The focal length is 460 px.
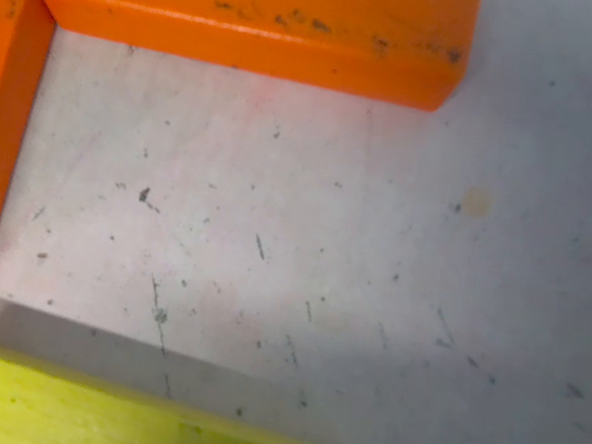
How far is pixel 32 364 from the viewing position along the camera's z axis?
3.20 inches

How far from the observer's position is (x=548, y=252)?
0.110 m

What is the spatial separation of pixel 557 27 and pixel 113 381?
122mm

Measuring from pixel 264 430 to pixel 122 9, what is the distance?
0.288 ft

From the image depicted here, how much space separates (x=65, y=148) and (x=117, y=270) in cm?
3.0

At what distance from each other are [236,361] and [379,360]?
31 millimetres

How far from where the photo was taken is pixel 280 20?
100mm

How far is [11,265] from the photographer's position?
96 mm

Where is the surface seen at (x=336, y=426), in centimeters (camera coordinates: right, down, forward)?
(0.8, 4.1, 9.7)

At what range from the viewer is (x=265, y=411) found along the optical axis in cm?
9.6

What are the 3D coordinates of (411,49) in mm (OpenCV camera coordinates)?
(21, -30, 101)

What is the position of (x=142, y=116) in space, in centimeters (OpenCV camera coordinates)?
(-3.6, -2.3, 10.7)

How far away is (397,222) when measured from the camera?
10.8 centimetres

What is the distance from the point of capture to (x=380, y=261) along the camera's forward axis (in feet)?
0.347

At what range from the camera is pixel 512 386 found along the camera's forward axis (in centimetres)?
10.3

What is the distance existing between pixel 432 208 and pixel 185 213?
5.4 cm

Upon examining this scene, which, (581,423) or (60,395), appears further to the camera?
(581,423)

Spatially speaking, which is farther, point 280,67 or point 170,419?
point 280,67

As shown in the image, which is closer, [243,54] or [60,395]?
[60,395]

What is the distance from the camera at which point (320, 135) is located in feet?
0.363
